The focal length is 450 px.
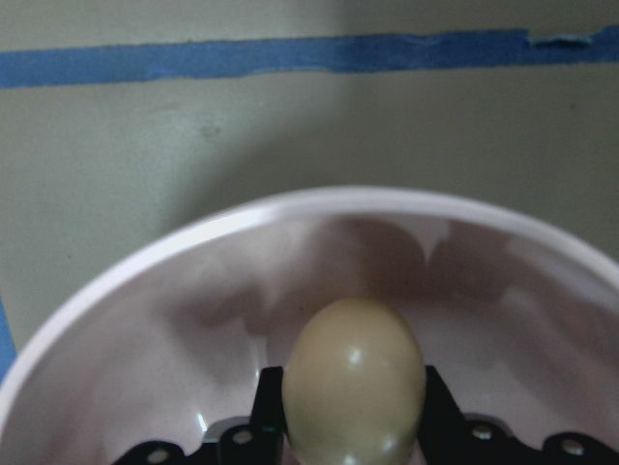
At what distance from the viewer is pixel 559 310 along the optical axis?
0.500ft

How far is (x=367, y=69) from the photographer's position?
0.131m

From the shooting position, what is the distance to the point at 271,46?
128mm

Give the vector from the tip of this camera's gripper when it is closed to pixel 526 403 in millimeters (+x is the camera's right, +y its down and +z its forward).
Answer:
(67, 5, 5)

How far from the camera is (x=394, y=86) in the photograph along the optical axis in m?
0.133

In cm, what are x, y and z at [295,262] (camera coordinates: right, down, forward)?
(-0.5, 0.9, 13.9)

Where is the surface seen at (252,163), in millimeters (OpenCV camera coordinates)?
(-18, -22, 138)

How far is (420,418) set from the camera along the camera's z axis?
13.0 cm

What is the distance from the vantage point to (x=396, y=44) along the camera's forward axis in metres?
0.129

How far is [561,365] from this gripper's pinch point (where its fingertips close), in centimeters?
7.8

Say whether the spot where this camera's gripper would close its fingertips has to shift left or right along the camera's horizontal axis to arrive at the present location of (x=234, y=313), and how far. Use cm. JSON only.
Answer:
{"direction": "left", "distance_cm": 3.7}

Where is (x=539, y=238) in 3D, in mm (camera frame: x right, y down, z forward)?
(74, 1, 146)

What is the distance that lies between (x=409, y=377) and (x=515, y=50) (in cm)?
9.9

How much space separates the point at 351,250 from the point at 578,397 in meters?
0.106

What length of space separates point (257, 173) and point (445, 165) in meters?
0.059

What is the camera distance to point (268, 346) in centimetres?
15.0

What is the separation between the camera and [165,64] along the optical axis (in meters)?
0.129

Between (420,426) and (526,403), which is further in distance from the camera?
(526,403)

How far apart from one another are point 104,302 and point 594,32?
0.557ft

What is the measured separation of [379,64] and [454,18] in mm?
24

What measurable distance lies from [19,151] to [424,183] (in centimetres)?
12.5

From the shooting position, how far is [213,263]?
0.136m
